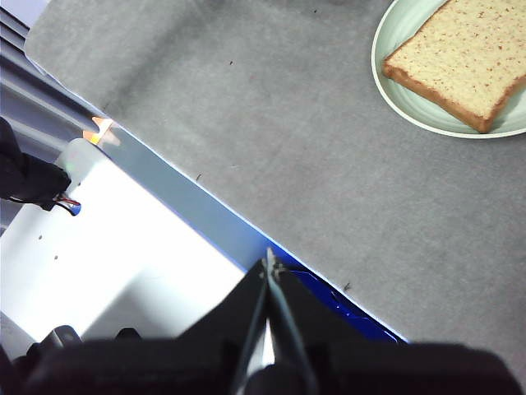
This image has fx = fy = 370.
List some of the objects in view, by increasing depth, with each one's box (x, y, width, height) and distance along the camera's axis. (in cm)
- slice of bread: [383, 0, 143, 132], 33.4 cm
- light green plate: [371, 0, 155, 139], 38.1 cm

